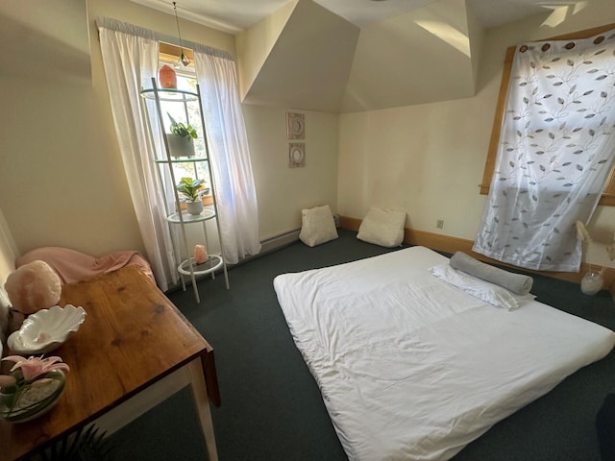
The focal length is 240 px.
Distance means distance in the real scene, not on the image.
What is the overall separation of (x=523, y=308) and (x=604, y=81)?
1.88 m

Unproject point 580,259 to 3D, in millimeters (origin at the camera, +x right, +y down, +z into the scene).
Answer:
(2452, 263, 2189)

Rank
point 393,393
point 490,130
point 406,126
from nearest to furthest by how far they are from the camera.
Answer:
point 393,393
point 490,130
point 406,126

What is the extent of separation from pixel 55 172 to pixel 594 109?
4.03m

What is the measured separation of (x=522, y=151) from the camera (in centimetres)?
232

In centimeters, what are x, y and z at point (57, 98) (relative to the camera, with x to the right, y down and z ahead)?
(-163, -86, 159)

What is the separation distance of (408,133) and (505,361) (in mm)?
2635

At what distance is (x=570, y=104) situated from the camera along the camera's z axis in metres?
2.03

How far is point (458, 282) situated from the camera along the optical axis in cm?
194

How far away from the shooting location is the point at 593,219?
213 centimetres

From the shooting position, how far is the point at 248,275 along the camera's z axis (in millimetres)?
2602

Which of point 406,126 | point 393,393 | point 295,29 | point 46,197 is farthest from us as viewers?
point 406,126

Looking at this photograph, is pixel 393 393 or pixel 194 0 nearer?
pixel 393 393

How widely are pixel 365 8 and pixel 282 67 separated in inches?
32.6

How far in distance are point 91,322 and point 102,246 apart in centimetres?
130

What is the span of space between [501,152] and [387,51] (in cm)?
152

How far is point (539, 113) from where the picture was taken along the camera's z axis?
218 centimetres

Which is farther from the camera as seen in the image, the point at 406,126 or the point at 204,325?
the point at 406,126

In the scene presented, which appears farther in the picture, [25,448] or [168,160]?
[168,160]

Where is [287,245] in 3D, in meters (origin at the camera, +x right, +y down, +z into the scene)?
(-0.27, 0.20, 3.33)

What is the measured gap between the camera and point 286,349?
1.65 meters

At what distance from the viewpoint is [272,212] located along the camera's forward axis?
10.3ft

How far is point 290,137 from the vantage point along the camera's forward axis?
10.2 feet
